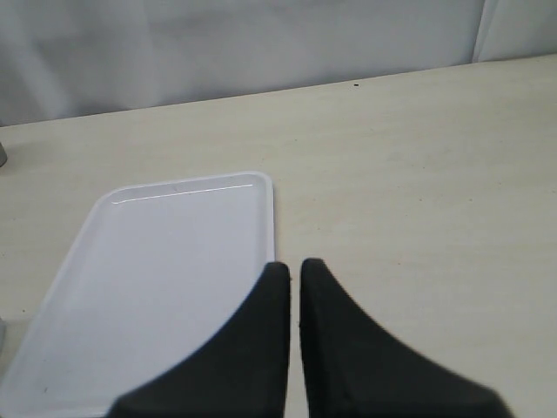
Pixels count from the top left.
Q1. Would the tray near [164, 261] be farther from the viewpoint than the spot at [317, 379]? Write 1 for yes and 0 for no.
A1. 1

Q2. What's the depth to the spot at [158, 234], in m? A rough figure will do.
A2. 0.43

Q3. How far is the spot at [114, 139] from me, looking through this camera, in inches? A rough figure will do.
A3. 24

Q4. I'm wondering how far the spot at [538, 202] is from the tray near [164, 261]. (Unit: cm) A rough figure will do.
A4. 34

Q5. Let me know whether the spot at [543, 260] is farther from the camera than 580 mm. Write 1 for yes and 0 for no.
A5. 0

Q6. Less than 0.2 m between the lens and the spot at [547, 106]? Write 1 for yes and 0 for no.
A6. 0

